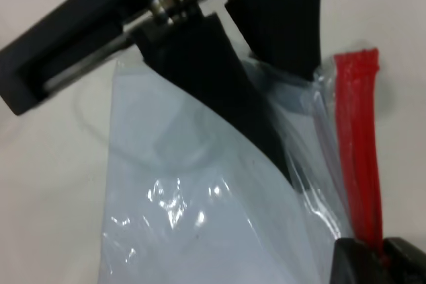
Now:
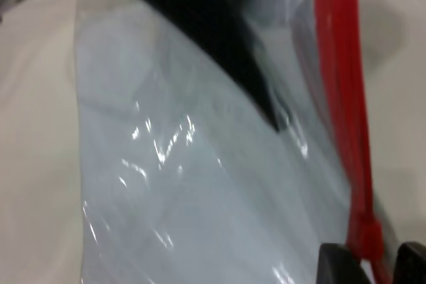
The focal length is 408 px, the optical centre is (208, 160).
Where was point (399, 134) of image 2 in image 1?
[383, 164]
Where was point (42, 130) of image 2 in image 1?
[38, 155]
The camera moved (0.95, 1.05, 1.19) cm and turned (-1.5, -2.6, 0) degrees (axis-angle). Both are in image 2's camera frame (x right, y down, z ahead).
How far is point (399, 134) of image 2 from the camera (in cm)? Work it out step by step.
Match in image 1: (383, 164)
Lens distortion: small
Without the rotation = (383, 164) rotated by (1.5, 2.6, 0) degrees = (405, 153)
Shift in y = 153 - 134 = 19 px
Pixels from centre = 153 - 160 = -7 px
Depth = (focal length * move down - pixels from centre * move ahead) / shift = (408 * 1.05 - (-7) * 1.19) / 19 = (428.4 - (-8.33)) / 19 = 436.73 / 19 = 23.0 cm
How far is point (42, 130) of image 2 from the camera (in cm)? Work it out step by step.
Match in image 1: (38, 155)
Lens distortion: small
Without the rotation = (38, 155) rotated by (1.5, 2.6, 0) degrees = (59, 144)
Shift in x = 59 - 42 = 17 px
Pixels from centre = 59 - 208 = -149 px
Depth = (focal length * move right - pixels from centre * move ahead) / shift = (408 * 0.95 - (-149) * 1.19) / 17 = (387.6 - (-177.31)) / 17 = 564.91 / 17 = 33.2 cm
